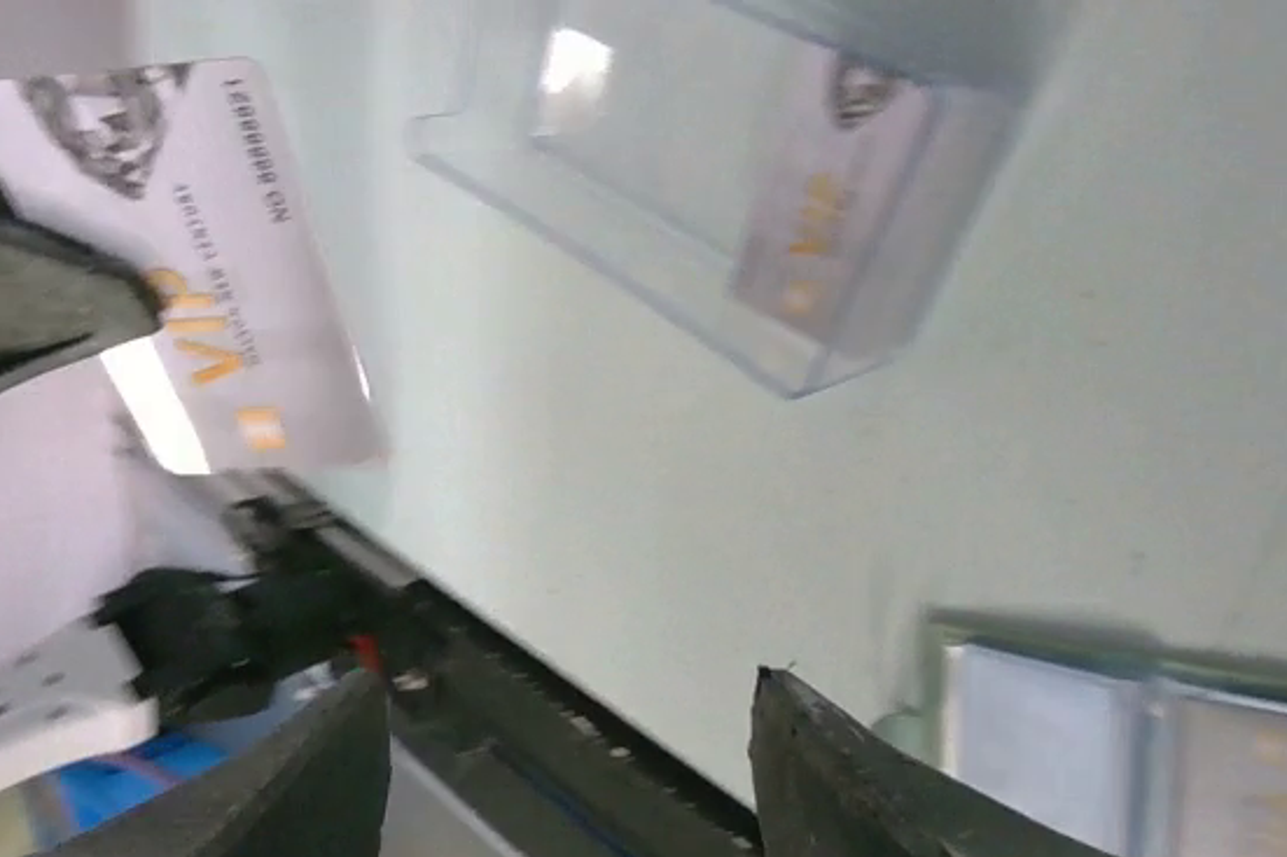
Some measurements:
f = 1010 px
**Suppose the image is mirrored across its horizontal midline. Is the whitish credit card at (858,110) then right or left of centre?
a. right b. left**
a

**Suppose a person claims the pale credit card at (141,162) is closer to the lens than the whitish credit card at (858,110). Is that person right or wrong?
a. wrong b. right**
b

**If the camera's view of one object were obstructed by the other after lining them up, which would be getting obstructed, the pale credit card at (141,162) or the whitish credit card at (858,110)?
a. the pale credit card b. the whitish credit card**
b

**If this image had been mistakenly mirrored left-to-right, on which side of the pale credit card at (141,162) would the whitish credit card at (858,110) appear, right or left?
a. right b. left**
b

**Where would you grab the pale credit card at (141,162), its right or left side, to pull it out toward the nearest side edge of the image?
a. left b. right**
a

